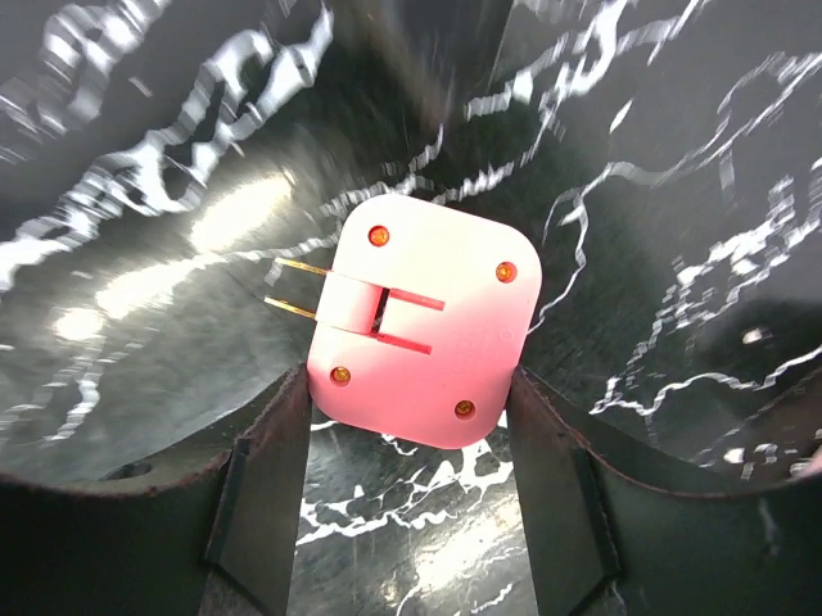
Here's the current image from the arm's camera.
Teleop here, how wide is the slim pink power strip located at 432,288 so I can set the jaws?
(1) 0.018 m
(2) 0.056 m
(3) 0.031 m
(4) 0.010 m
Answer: (2)
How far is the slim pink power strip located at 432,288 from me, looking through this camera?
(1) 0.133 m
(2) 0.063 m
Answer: (1)
